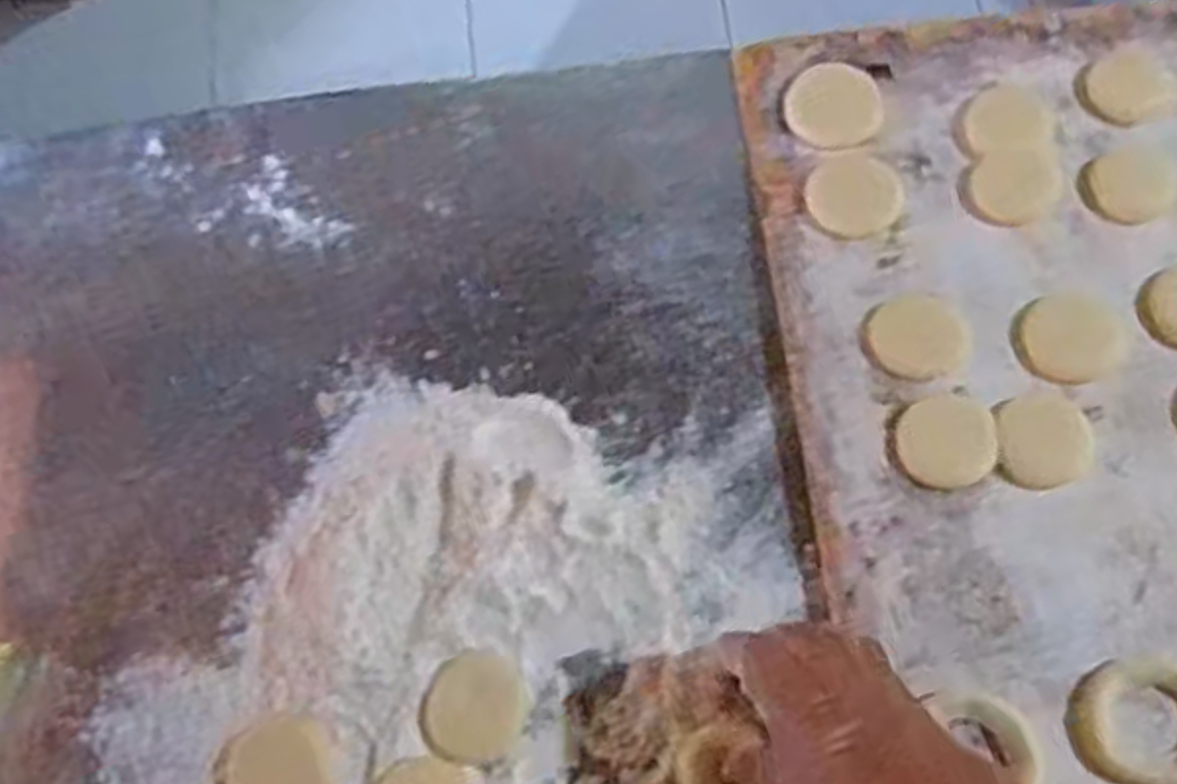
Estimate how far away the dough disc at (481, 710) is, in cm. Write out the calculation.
Edges: (474, 651), (474, 768)
Physical size ~ 5.5 cm
Size in the image = 768 - 651 = 117 px
Focal length ~ 1150 px
Depth = focal length * physical size / size in the image = 1150 * 5.5 / 117 = 54.1 cm
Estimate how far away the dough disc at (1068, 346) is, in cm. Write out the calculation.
Edges: (1012, 340), (1125, 340)
Physical size ~ 5.8 cm
Size in the image = 1125 - 1012 = 113 px
Depth = focal length * physical size / size in the image = 1150 * 5.8 / 113 = 59.0 cm
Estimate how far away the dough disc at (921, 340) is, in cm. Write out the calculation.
Edges: (860, 338), (968, 338)
Physical size ~ 5.5 cm
Size in the image = 968 - 860 = 108 px
Depth = focal length * physical size / size in the image = 1150 * 5.5 / 108 = 58.6 cm
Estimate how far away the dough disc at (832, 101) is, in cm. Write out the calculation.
Edges: (779, 106), (885, 106)
Physical size ~ 5.9 cm
Size in the image = 885 - 779 = 106 px
Depth = focal length * physical size / size in the image = 1150 * 5.9 / 106 = 64.0 cm
